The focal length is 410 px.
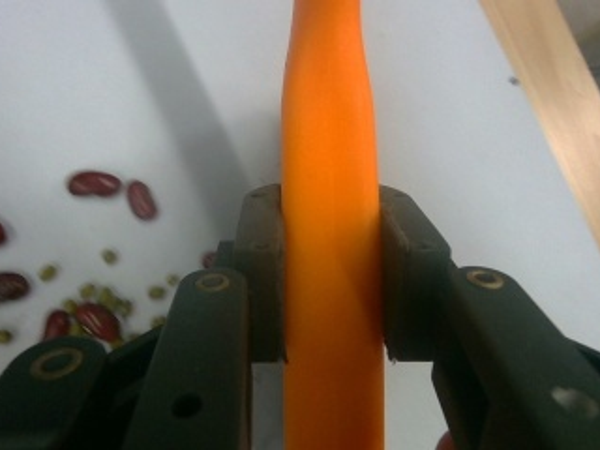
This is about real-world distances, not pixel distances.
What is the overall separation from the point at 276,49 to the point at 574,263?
0.629ft

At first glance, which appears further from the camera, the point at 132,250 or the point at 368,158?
the point at 132,250

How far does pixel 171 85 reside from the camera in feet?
0.495

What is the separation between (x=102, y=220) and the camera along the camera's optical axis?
0.135 meters

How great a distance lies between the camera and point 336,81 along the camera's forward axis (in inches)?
3.04

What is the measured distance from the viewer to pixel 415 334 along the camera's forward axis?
78 mm

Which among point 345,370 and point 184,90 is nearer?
point 345,370

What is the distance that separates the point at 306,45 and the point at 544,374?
0.066m

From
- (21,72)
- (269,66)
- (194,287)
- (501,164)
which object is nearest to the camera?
(194,287)

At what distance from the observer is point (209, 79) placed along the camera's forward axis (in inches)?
6.17

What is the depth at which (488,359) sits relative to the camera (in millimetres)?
56

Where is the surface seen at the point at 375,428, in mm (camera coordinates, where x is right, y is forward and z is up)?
(15, 82, -41)

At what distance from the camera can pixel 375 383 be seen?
81mm

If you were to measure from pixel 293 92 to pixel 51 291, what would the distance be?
10.1 centimetres

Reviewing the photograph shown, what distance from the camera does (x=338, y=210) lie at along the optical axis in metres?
0.077

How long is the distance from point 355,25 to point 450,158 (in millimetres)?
135

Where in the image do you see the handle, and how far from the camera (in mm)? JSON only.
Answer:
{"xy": [329, 141], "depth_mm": 77}

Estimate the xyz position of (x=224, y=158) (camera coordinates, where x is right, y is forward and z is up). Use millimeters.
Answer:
(-29, 154, 25)
